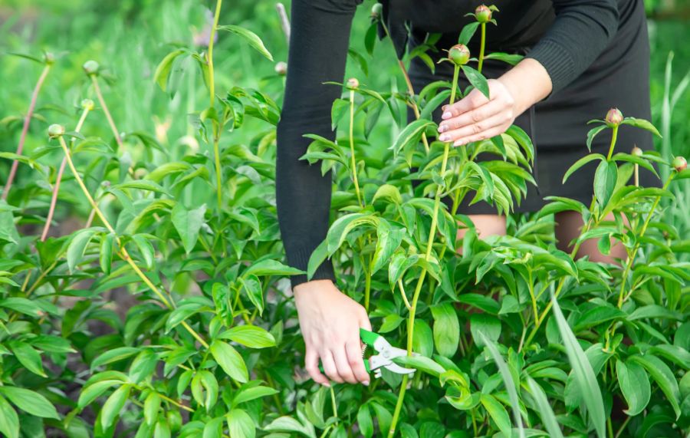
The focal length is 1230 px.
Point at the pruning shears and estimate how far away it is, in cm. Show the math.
Location: (382, 355)
Endpoints: (359, 337), (414, 373)
Size in pixels = √((414 - 359)² + (373 - 337)²) = 66 px
Real size ≈ 10.5 cm
Distance from the camera = focal length · real size / size in pixels = 1230 · 10.5 / 66 = 195.7 cm
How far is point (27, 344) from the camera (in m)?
2.124
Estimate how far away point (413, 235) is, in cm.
202.6
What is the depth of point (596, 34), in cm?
207.5
